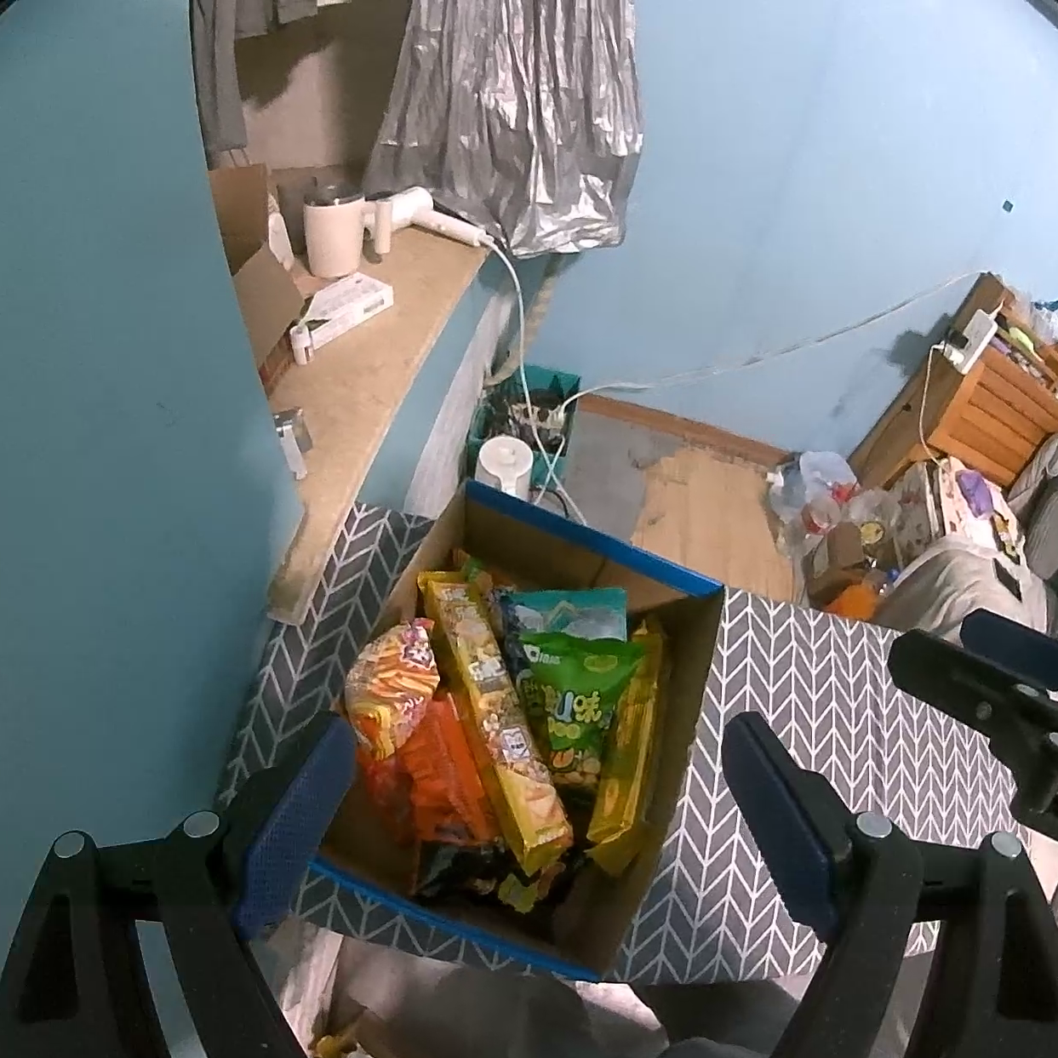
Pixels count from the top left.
### Width of the long gold snack pack at pixel (x=517, y=781) please. (Unit: cm)
Close to 3.9 centimeters.

### The long gold snack pack at pixel (x=517, y=781) vs the blue-rimmed cardboard box at pixel (x=546, y=551), which is nearer the lens?
Going with the long gold snack pack.

